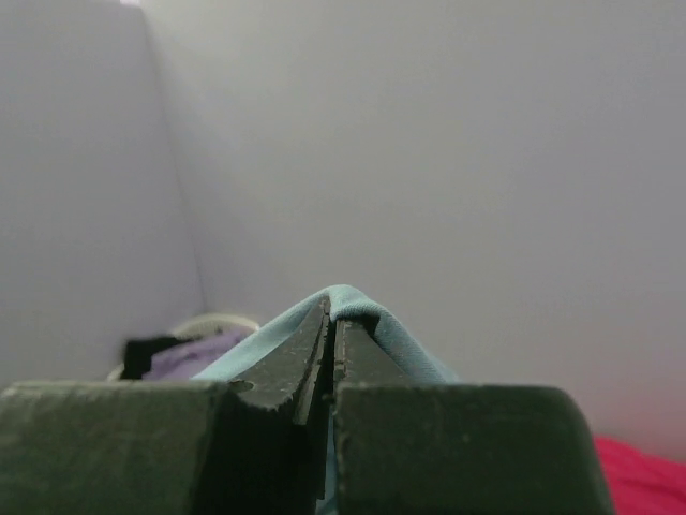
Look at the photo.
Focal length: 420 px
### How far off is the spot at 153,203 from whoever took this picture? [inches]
~40.5 in

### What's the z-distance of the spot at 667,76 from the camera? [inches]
~22.3 in

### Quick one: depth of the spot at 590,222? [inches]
~26.5 in

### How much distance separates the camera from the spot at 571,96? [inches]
~24.6 in

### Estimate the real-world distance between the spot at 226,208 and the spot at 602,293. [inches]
~32.6 in

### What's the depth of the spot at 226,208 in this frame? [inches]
~41.0 in

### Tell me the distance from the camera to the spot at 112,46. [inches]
~35.3 in

